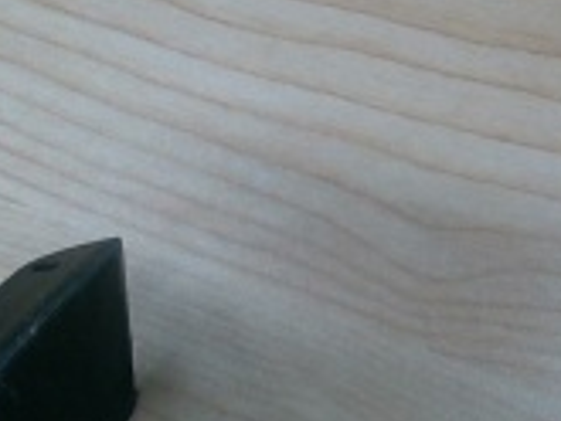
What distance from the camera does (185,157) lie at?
4.82 inches

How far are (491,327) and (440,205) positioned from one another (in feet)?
0.070

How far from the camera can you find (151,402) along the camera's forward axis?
102mm

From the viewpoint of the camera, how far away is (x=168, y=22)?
13.8 cm

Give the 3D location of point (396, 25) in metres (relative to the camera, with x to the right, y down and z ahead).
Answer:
(0.021, -0.033, 0.134)

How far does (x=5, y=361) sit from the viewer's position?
2.59 inches

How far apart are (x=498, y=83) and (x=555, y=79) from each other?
0.033 feet

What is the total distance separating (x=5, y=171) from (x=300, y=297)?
2.11 inches

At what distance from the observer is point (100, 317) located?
82 millimetres

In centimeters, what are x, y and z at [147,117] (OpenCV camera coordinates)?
(-2.2, -1.6, 12.8)

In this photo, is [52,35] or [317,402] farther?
[52,35]

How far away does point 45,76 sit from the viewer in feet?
0.440

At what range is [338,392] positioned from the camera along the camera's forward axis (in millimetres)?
100

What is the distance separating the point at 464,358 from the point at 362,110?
46 millimetres

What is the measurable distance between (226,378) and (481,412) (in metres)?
0.035

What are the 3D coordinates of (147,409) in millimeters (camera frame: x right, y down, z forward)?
(-18, 27, 102)

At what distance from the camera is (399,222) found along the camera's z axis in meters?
0.113

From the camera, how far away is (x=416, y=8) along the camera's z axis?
135 millimetres

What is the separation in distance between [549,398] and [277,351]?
0.125ft

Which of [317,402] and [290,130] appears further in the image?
[290,130]
